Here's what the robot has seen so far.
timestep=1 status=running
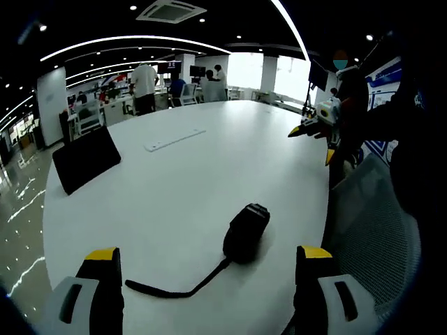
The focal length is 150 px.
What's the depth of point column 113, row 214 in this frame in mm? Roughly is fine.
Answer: Approx. 271 mm
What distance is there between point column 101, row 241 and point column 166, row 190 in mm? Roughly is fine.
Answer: Approx. 199 mm
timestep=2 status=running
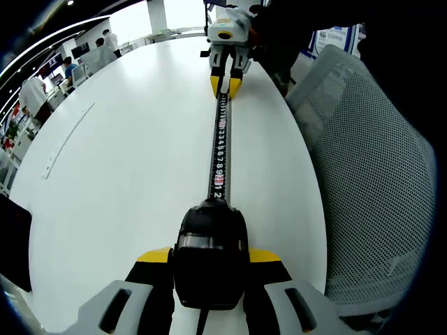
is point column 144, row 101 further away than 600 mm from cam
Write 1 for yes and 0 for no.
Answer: 0
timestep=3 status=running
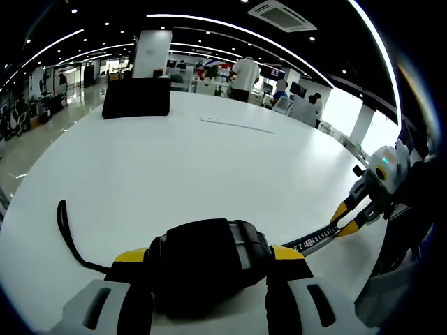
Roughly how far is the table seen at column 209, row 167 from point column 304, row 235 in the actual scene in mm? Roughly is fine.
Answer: Approx. 190 mm
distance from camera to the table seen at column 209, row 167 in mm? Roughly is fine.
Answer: Approx. 254 mm
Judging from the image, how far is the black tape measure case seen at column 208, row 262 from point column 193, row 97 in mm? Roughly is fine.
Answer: Approx. 743 mm
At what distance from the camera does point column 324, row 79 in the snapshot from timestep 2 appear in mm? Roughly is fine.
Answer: Approx. 189 mm
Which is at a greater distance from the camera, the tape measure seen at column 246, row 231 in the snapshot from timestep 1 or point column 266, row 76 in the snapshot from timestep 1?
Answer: Point column 266, row 76 in the snapshot from timestep 1
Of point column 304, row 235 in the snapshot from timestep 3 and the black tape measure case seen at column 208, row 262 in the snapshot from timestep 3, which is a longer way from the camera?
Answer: Point column 304, row 235 in the snapshot from timestep 3
